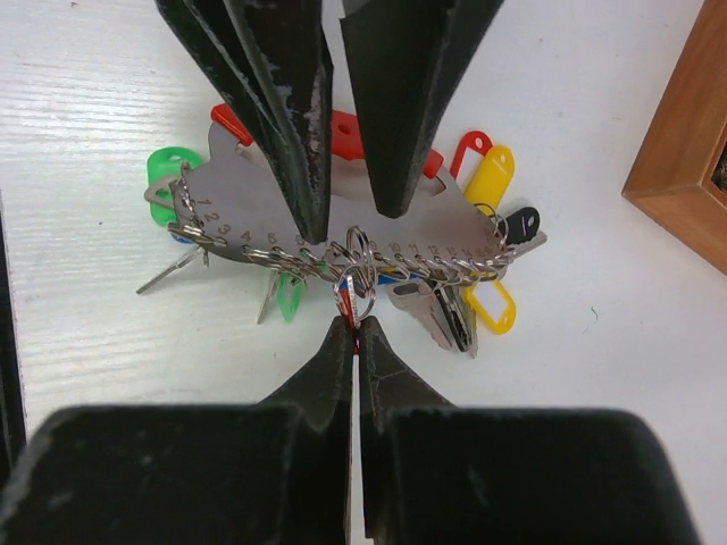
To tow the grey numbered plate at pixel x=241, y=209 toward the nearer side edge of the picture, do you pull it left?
yes
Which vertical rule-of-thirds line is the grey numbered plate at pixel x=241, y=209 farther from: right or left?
right
